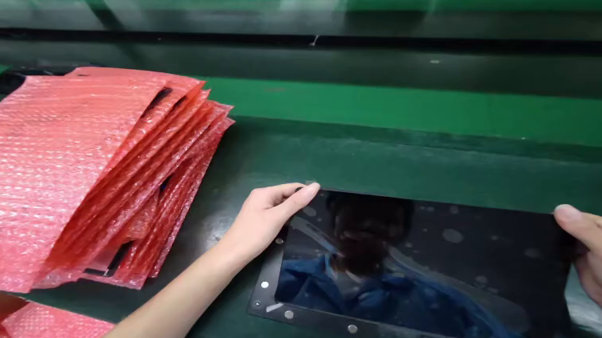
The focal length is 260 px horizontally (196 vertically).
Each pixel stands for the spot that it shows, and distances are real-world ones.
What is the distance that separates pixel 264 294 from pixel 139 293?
0.145 metres

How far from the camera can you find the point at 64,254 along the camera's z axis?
0.685 ft

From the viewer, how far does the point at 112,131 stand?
0.242 meters

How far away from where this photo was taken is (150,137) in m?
0.264

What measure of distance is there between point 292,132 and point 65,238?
0.309 m

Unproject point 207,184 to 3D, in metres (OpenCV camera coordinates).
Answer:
(-0.130, 0.029, 0.355)

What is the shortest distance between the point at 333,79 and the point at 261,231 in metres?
0.652

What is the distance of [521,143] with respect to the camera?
0.387 meters

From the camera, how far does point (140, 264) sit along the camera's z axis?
266 mm

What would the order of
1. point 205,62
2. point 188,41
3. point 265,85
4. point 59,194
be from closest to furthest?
point 59,194
point 265,85
point 188,41
point 205,62

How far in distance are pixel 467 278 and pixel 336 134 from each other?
27.3cm

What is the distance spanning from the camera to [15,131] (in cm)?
25.1

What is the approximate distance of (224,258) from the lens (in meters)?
0.219

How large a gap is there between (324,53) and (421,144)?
48.7cm

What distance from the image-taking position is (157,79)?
0.293m

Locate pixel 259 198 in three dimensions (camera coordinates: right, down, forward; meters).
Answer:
(-0.040, 0.037, 0.246)

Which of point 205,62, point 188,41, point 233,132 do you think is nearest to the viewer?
point 233,132

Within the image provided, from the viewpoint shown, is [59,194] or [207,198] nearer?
[59,194]

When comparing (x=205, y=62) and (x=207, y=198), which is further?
(x=205, y=62)

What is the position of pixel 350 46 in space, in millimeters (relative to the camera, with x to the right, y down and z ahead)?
(120, -401, 690)

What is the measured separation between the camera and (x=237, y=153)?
1.259ft

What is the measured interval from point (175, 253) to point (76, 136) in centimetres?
19.7

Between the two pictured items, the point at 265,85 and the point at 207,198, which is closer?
the point at 207,198
